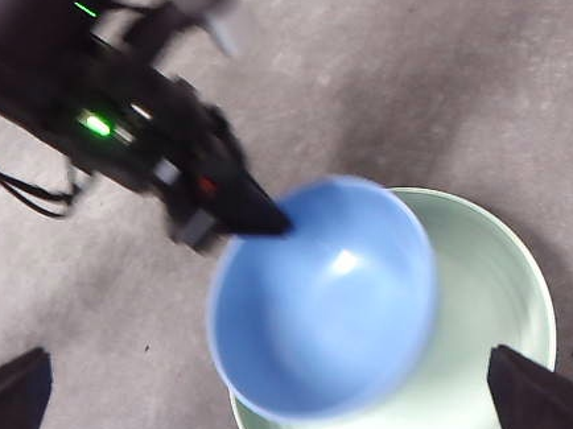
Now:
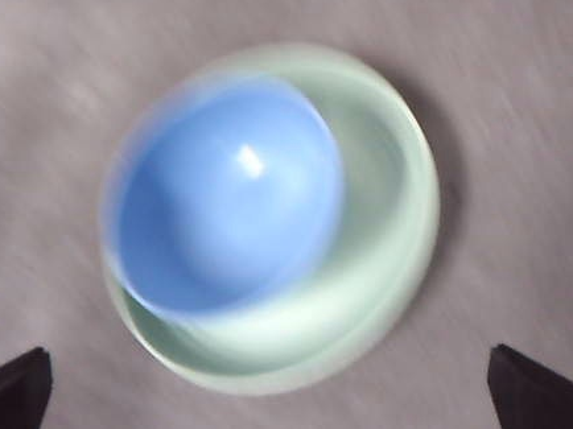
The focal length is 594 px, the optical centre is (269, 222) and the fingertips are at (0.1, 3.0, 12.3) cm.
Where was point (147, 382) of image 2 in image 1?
out of view
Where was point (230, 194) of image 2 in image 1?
[325, 291]
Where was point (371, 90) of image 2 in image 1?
[491, 223]
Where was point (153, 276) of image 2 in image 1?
[242, 361]
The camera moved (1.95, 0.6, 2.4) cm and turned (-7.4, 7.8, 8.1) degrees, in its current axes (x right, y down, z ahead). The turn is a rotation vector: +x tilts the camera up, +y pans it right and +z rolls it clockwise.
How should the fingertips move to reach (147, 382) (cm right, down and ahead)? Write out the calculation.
Same point in image 1: out of view, so can't triangulate
Depth by eye ~ 36.3 cm
Right of the camera = (x - centre x) * depth / focal length = (147 - 269) * 36.3 / 594 = -7.5 cm
Down from the camera = (y - centre y) * depth / focal length = (382 - 222) * 36.3 / 594 = 9.8 cm
Offset = (right, down, depth) - fingertips = (-7.5, 9.8, 36.3) - (0.1, 3.0, 12.3) = (-7.6, 6.8, 24.0) cm
Would the fingertips close on that exact spot? no
